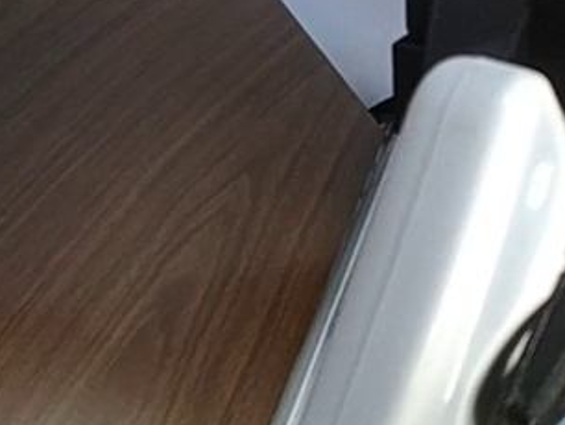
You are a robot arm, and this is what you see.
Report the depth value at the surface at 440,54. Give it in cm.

roughly 10.8 cm

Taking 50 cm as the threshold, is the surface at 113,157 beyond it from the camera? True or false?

false

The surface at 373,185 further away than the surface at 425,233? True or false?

true

